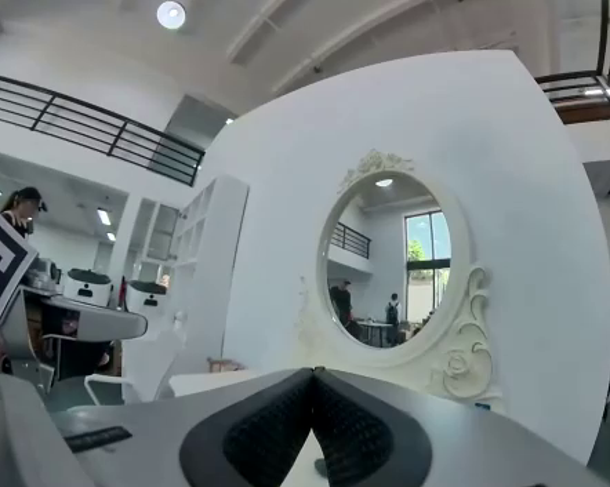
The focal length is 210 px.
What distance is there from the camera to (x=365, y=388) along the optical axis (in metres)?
0.079

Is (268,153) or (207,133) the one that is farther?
(207,133)

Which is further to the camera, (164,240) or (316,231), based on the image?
(164,240)

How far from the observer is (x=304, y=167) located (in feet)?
3.466

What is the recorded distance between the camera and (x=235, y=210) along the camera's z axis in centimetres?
143.0

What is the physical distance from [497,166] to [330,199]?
565 mm

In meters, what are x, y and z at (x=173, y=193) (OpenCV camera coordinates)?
(-2.158, -0.841, 3.106)

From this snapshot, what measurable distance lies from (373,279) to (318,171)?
0.576 metres

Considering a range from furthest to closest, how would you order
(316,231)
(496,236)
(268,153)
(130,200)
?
(130,200)
(268,153)
(316,231)
(496,236)

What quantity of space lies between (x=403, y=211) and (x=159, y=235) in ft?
7.128

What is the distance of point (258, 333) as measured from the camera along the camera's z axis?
0.968m

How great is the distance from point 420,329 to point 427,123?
676 mm

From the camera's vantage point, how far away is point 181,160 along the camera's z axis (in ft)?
11.100

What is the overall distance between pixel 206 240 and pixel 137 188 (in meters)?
2.607

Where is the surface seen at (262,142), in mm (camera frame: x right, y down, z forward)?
(-341, -817, 1604)

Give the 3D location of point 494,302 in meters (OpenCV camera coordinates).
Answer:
(0.428, 0.127, 0.356)

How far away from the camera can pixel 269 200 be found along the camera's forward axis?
4.020 ft

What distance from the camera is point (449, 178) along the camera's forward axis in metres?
0.516

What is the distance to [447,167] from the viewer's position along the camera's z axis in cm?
52.7

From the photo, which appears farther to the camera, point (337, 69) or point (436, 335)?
point (337, 69)

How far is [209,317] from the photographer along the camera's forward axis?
3.931 feet

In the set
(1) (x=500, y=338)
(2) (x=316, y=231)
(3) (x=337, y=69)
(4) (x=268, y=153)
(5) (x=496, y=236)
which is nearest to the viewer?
(1) (x=500, y=338)

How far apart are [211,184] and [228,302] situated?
0.859m
